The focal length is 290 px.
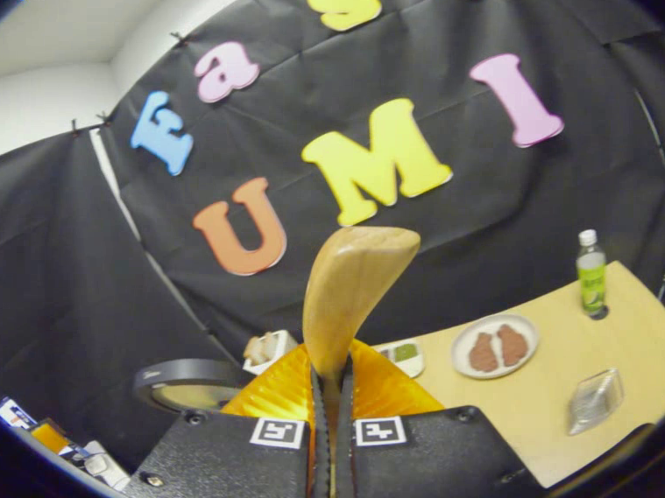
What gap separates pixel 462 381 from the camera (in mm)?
500

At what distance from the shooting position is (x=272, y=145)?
758 mm

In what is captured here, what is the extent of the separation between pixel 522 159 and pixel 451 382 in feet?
2.152

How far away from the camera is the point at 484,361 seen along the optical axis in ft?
1.650

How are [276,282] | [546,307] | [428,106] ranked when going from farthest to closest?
[276,282], [428,106], [546,307]

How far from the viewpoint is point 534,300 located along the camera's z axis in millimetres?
576

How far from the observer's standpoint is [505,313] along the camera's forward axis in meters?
0.616

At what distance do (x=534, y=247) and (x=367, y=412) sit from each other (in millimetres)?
827

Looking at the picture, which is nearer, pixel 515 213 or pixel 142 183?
pixel 515 213

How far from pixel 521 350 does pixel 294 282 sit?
2.217ft

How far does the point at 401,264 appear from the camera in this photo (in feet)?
0.292

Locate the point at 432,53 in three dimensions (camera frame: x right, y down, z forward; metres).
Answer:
(0.286, -0.607, 0.558)

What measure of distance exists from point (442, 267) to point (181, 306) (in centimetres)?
88.4

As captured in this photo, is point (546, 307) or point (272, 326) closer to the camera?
point (546, 307)

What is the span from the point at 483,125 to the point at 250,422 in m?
0.805

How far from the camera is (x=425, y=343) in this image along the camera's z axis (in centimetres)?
68.7

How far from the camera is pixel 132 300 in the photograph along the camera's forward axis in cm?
86.9

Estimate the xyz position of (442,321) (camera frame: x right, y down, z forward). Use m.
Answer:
(0.349, 0.268, 0.823)

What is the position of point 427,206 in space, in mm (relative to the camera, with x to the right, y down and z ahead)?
(260, -127, 730)

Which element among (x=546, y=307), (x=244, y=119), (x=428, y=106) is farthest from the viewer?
(x=244, y=119)

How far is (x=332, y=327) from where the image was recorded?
0.100m

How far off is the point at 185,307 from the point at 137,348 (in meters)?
0.388
